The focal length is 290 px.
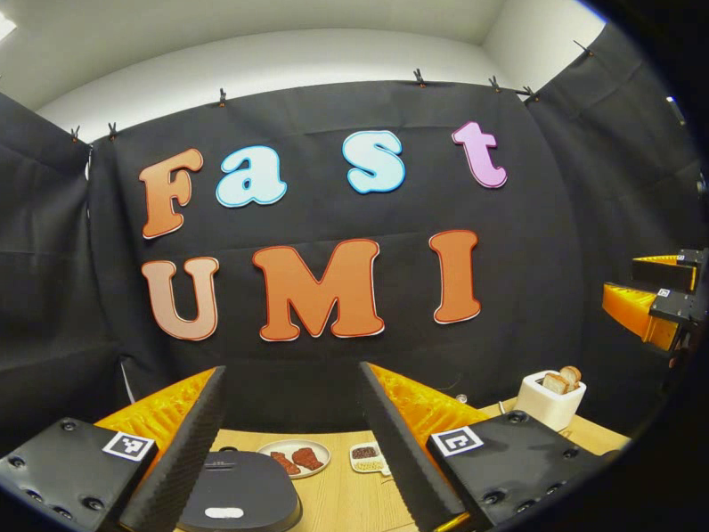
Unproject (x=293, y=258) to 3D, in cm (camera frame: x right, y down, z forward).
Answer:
(-17.9, -2.3, 82.5)

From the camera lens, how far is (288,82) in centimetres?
92.6

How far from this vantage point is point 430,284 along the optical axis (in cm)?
81.8

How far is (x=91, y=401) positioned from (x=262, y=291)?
843 millimetres

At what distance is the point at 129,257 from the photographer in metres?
0.836

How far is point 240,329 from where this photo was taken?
822mm

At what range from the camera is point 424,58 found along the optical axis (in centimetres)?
108.5

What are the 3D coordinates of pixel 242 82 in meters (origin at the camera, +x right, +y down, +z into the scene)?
(-0.435, -0.920, 0.936)

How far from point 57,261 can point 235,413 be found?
89.1cm

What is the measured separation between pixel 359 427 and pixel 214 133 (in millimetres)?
1277

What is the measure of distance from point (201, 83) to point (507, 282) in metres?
1.534

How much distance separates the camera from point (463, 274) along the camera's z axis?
0.811 meters

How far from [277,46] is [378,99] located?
71.7cm

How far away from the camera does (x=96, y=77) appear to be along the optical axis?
90.9 centimetres

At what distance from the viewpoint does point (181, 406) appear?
90 mm

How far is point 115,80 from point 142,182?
102.0 cm

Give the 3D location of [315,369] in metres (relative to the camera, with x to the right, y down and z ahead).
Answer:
(-0.103, 0.359, 0.814)

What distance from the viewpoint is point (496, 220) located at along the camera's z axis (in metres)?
0.831
